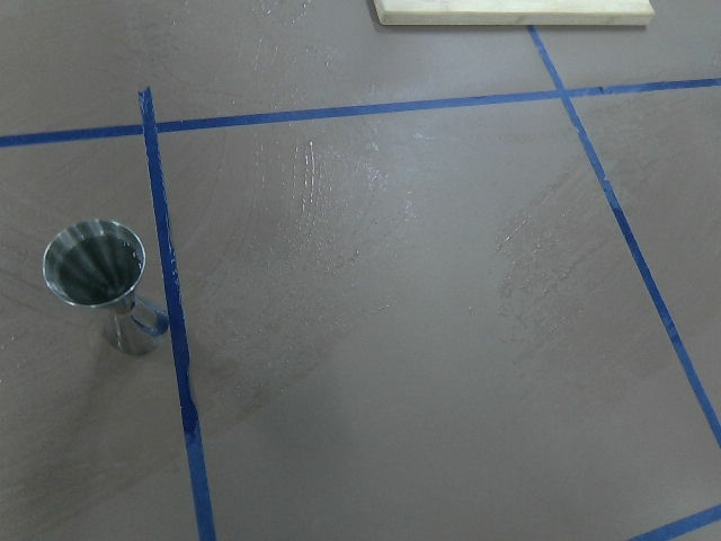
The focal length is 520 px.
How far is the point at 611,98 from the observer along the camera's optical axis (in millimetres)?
549

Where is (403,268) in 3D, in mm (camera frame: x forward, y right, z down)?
(427, 35, -4)

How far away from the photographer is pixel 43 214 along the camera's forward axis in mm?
386

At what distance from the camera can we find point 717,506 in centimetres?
40.1

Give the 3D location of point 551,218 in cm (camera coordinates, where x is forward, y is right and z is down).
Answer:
(47.5, 17.2, -5.0)

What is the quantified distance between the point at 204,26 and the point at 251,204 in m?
0.190

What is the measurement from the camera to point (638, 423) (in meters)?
0.415

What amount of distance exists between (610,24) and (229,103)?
1.445 feet

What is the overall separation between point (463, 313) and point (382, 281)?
71 millimetres

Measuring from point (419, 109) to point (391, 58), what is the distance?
0.064 m

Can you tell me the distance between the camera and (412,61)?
0.515 meters

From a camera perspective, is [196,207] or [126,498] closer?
[126,498]

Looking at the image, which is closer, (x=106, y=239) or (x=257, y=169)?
(x=106, y=239)

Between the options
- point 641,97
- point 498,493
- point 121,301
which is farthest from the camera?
point 641,97

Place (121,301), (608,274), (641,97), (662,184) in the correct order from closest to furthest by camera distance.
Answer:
(121,301) → (608,274) → (662,184) → (641,97)

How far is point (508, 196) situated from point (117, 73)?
356 millimetres

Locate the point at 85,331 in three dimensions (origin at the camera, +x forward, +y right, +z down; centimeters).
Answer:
(36.0, -19.0, 4.0)

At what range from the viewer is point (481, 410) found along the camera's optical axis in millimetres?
394

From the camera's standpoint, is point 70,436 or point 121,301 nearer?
point 121,301

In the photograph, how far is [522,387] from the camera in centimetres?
40.8

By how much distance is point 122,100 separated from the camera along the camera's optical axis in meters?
0.434

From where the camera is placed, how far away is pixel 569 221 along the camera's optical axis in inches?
18.82

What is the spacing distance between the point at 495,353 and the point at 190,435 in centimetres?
23.3
